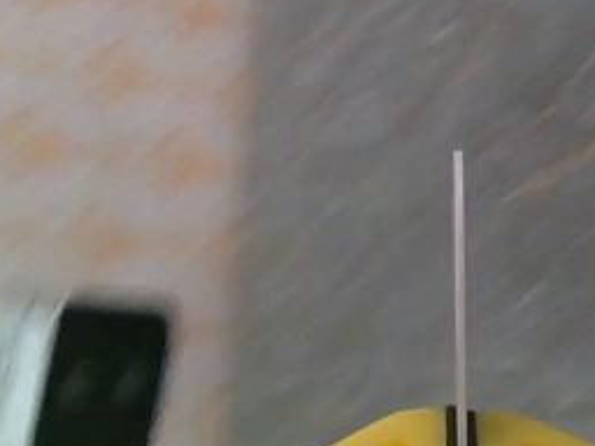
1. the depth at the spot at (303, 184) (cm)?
Approx. 66.1cm
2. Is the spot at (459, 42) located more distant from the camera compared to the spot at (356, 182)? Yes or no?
No
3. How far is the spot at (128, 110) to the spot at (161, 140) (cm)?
Approx. 3.7cm
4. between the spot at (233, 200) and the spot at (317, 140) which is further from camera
The spot at (233, 200)
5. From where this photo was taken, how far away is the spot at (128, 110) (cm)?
Approx. 81.3cm
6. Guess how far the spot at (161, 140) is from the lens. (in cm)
Approx. 82.1cm
